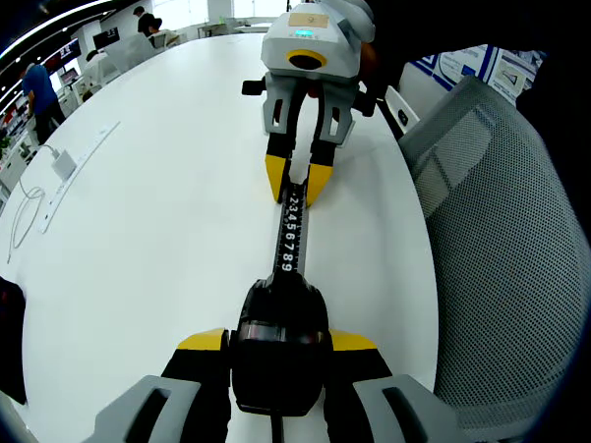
Could you figure out which of the point at 239,185 and the point at 428,359 is farther away?
point at 239,185

Of the two, the point at 225,254 and the point at 114,164, which is closest to the camera?
point at 225,254

Compute the depth of the point at 140,302 in camera coordinates. [inches] No need to be exact.
6

From the camera, how far is the point at 392,248 in inches? No need to be exact.
8

How long would a straight line from the point at 428,359 to the point at 225,254 be in inches? No need to be exact.
9

How far back from the lens is the point at 421,303 in inches? No need to be exact.
7

